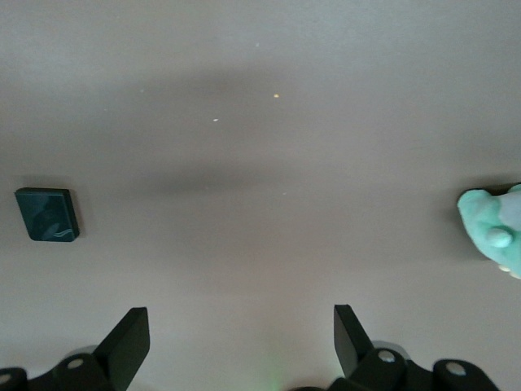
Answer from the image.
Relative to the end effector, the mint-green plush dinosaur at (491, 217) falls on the right.
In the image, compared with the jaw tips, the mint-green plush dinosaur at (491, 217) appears higher.
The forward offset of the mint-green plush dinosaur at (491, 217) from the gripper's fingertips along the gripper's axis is 0.215 meters.
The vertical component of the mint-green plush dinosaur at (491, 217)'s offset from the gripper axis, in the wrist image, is 0.009 meters up.
